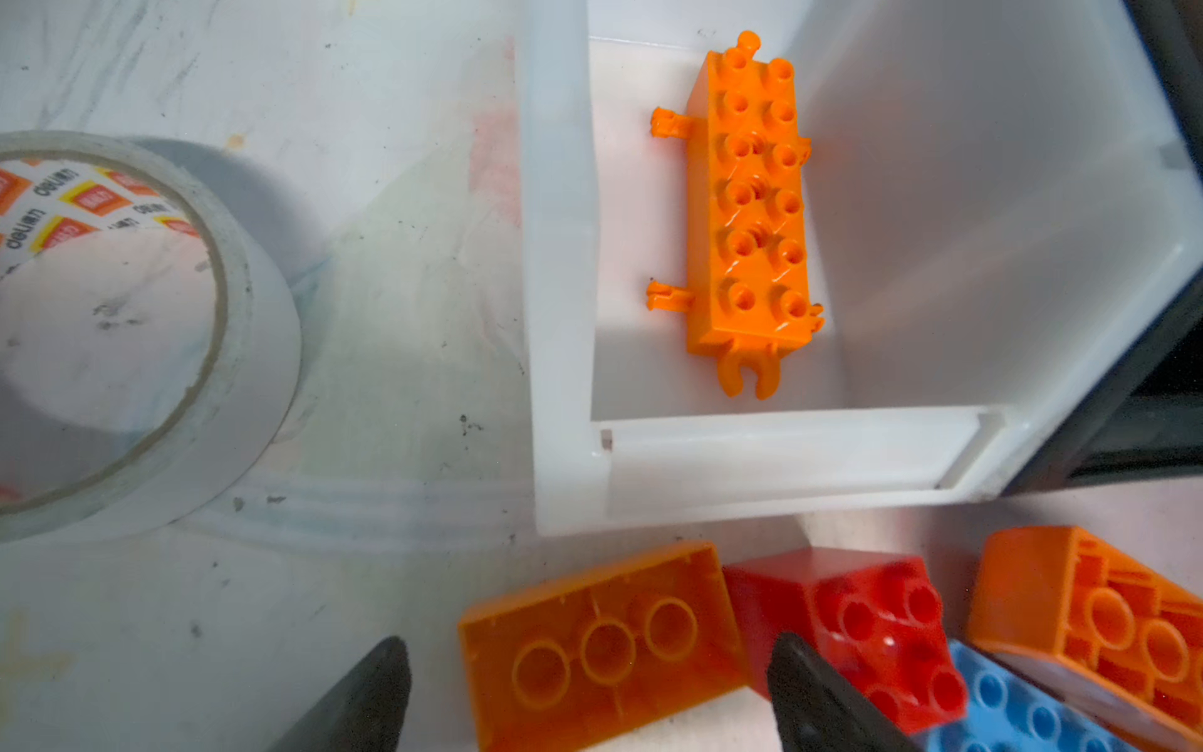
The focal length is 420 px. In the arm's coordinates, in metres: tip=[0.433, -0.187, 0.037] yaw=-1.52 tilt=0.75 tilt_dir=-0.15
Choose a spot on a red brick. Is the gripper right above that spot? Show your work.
Red brick: pixel (859, 624)
Spot straight below the gripper: (583, 635)
Error right in the picture ≈ 0.058 m
Error up in the picture ≈ 0.003 m
Picture right, in the arm's axes = (cos(yaw), sin(yaw)) = (cos(-1.52), sin(-1.52)) = (0.051, -0.999)
Picture up, in the arm's axes = (-sin(yaw), cos(yaw)) = (0.999, 0.051)
Move = error right * picture right + error up * picture up = 0.058 * (0.051, -0.999) + 0.003 * (0.999, 0.051) = (0.006, -0.058) m
New position = tip + move = (0.433, -0.187) + (0.006, -0.058) = (0.439, -0.245) m
Distance to move = sqrt(0.006^2 + (-0.058)^2) = 0.058 m
Lined up (within 0.02 m)? 0.058 >= 0.02, so no
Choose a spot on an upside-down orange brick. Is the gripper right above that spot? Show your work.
Upside-down orange brick: pixel (605, 650)
Spot straight below the gripper: (583, 635)
Error right in the picture ≈ 0.006 m
Error up in the picture ≈ -0.004 m
Picture right, in the arm's axes = (cos(yaw), sin(yaw)) = (cos(-1.52), sin(-1.52)) = (0.051, -0.999)
Picture up, in the arm's axes = (-sin(yaw), cos(yaw)) = (0.999, 0.051)
Move = error right * picture right + error up * picture up = 0.006 * (0.051, -0.999) + (-0.004) * (0.999, 0.051) = (-0.004, -0.006) m
New position = tip + move = (0.433, -0.187) + (-0.004, -0.006) = (0.429, -0.193) m
Distance to move = sqrt((-0.004)^2 + (-0.006)^2) = 0.007 m
Lined up (within 0.02 m)? 0.007 < 0.02, so yes
